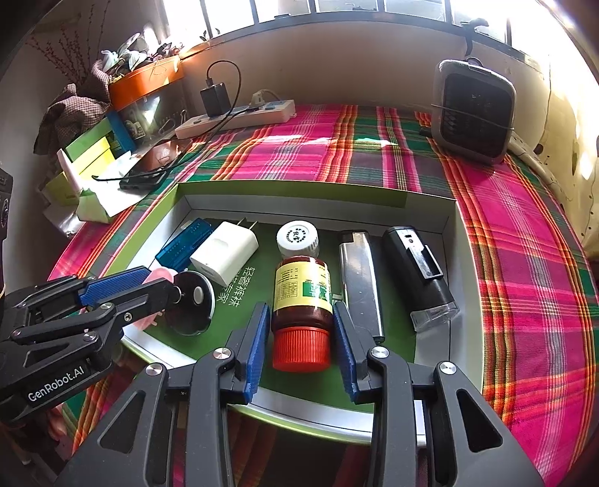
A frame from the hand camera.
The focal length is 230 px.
**Question:** Estimate the camera's range to the ribbed red cap seen at column 301, row 350.
a: 19.8 centimeters
b: 42.6 centimeters
c: 9.2 centimeters
**Answer:** c

**Question:** Check whether the distance from the camera to the green floor seen at column 393, row 299 is below 20 centimeters.
a: Yes
b: No
**Answer:** a

**Question:** The spot at column 363, row 377 vs the spot at column 291, row 94, which is nearer the lens?
a: the spot at column 291, row 94
b: the spot at column 363, row 377
**Answer:** b

**Question:** Estimate the real-world distance between the ribbed red cap seen at column 301, row 350 and the green floor seen at column 393, row 299.
a: 11.5 centimeters
b: 32.1 centimeters
c: 19.2 centimeters
d: 6.9 centimeters
**Answer:** d

**Question:** camera-to-spot at column 409, row 153 minus camera-to-spot at column 371, row 202?
a: 8.8 centimeters
b: 15.2 centimeters
**Answer:** a

**Question:** How far does the spot at column 363, row 377 sit from the spot at column 246, row 409?
a: 3.2 centimeters
b: 4.8 centimeters
**Answer:** b

